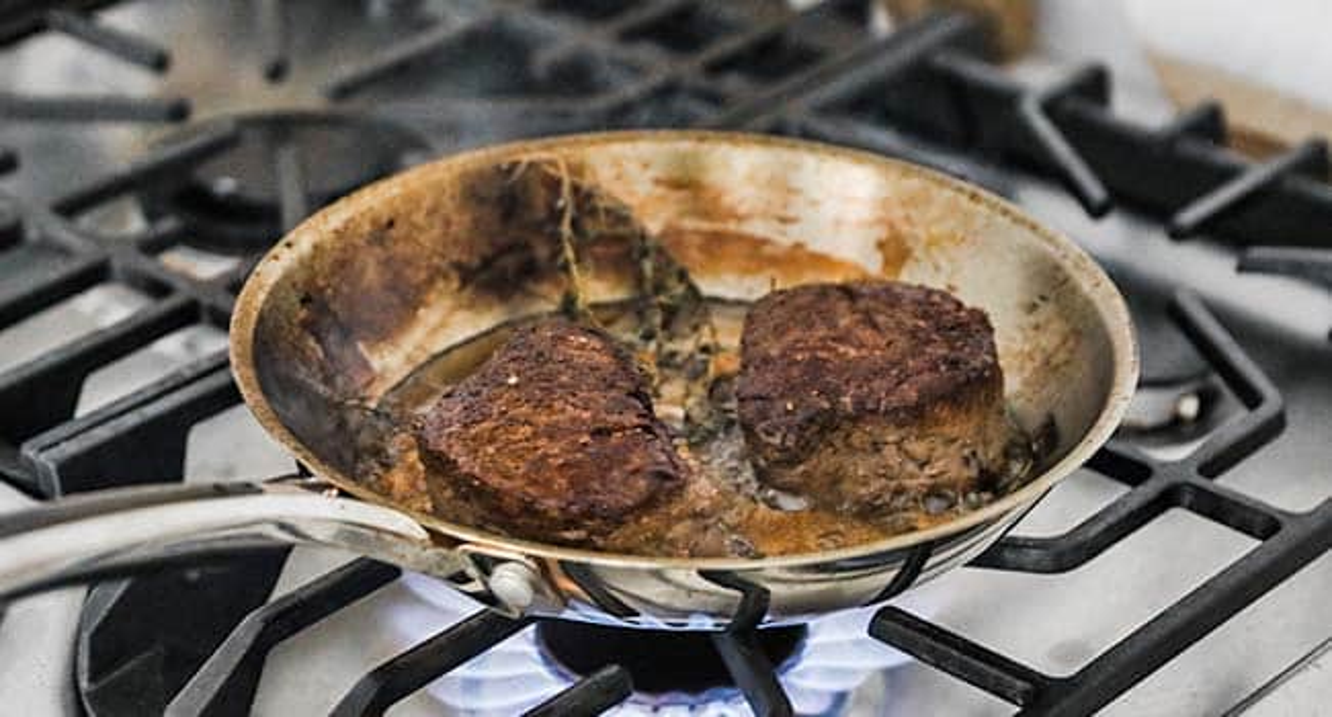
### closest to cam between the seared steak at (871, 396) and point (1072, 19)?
the seared steak at (871, 396)

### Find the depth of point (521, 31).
118.1 centimeters

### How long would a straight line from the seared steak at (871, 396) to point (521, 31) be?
37.8 centimeters

